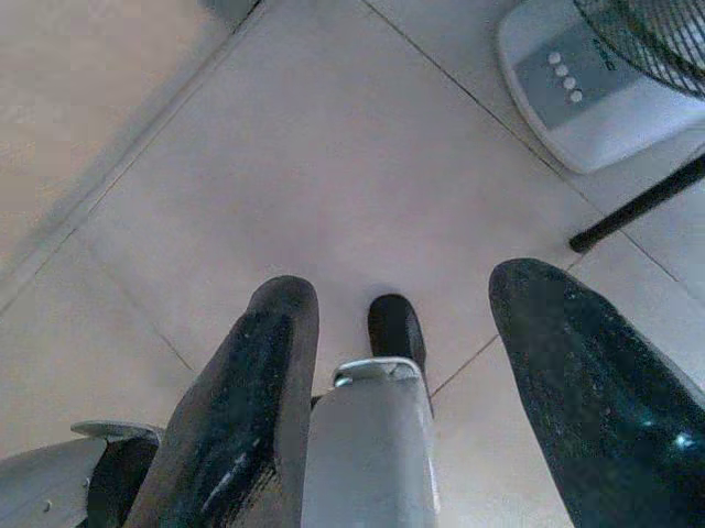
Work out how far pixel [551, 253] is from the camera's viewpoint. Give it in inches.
23.7 inches

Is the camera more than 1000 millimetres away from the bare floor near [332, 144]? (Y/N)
N

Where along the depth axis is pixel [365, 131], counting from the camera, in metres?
0.639 metres

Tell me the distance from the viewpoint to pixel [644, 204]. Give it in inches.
19.8 inches

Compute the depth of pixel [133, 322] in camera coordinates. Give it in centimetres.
70.0 centimetres

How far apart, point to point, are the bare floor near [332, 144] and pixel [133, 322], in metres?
0.421 metres

